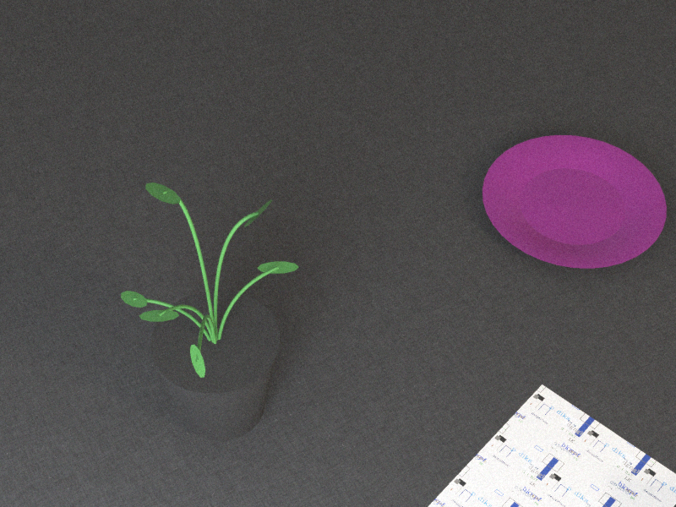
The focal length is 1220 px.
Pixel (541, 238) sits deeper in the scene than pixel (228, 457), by 0.2m.
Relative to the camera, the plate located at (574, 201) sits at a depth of 1.7m.
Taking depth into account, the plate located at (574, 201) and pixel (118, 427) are 0.7m apart.
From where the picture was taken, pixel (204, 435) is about 1.4m away.
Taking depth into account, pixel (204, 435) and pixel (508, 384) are 0.4m apart.
